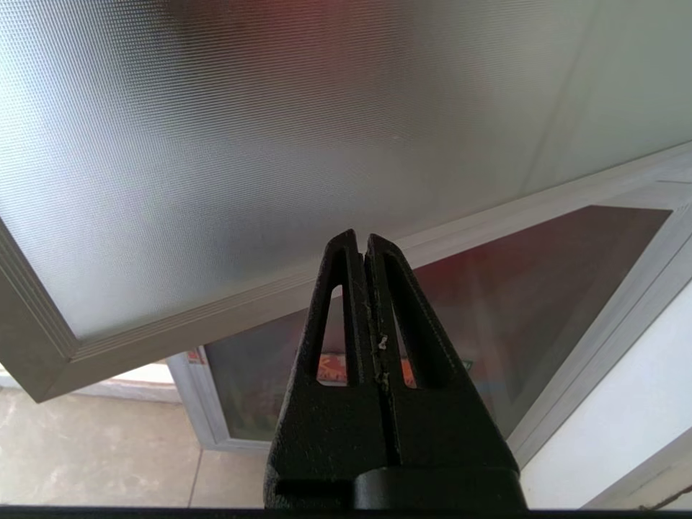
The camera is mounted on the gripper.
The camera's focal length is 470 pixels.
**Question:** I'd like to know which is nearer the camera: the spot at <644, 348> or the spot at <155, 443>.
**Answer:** spot at <644, 348>

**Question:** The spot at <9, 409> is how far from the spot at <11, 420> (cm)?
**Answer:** 3.7

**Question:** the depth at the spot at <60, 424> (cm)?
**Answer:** 118.7

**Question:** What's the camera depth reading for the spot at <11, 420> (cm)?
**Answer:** 117.9

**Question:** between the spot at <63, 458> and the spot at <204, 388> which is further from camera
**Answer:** spot at <63, 458>

